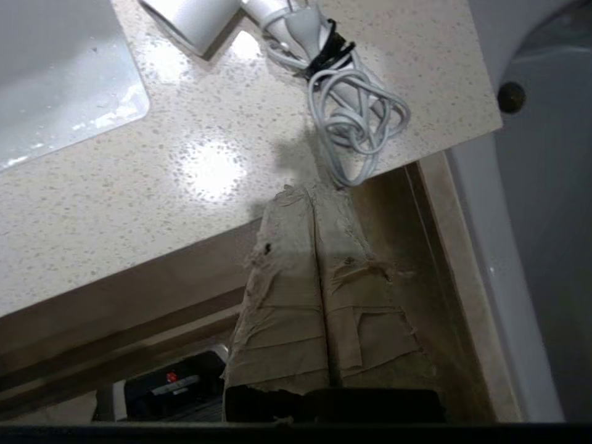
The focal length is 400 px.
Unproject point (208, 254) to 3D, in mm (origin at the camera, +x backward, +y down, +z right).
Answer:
(-1008, 83, -225)

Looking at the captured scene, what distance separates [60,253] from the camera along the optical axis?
14.99 inches

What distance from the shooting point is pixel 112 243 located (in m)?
0.39

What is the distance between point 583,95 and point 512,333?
70.7 centimetres

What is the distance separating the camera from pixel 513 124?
1.04 metres

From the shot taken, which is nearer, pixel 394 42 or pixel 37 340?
pixel 394 42

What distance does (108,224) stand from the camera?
1.256ft

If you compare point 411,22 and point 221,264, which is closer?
point 411,22

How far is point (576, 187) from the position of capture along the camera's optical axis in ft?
3.42

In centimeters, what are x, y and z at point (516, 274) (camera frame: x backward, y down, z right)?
(-70.8, 9.2, 38.2)

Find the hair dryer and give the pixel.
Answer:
[192,18]

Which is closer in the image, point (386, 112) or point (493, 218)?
point (386, 112)

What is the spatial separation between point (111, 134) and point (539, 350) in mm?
781

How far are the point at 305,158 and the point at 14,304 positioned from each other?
1.071 ft

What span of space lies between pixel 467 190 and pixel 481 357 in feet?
1.04

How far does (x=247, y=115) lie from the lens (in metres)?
0.39

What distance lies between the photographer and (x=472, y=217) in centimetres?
69.2

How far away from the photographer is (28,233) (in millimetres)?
375
